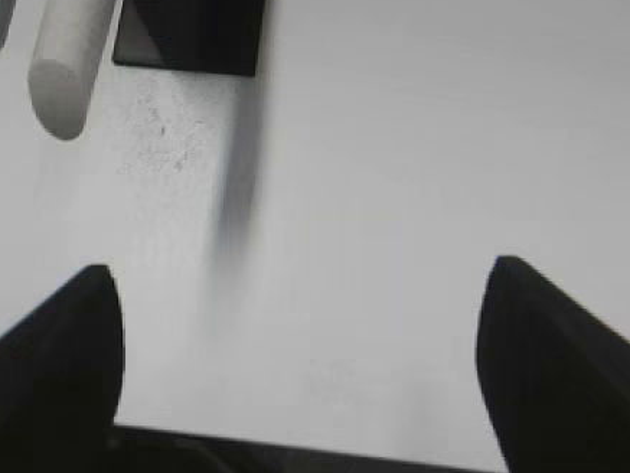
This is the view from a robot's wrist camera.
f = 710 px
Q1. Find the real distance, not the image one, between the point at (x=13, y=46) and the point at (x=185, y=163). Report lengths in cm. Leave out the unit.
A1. 11.9

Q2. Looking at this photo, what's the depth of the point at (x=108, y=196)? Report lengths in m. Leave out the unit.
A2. 0.359

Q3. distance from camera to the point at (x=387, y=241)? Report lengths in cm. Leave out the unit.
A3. 35.1

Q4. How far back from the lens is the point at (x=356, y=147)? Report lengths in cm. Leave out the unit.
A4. 36.2

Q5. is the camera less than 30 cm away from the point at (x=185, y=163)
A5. no

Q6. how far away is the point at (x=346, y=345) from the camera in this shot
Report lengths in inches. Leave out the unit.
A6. 13.4

